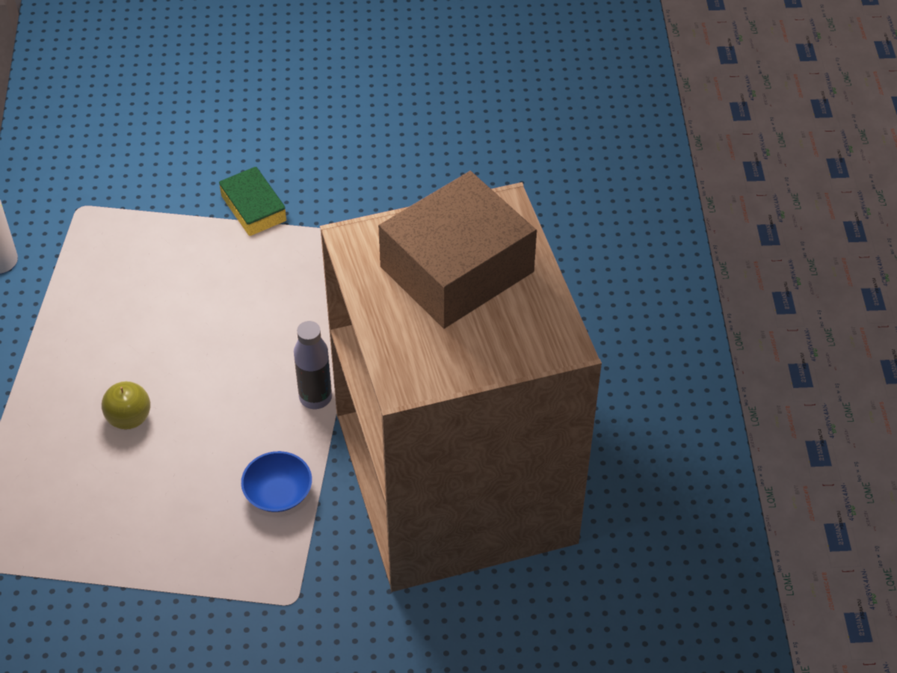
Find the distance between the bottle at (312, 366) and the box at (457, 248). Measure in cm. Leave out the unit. 41
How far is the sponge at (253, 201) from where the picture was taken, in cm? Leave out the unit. 239
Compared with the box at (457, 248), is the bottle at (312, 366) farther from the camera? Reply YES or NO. YES
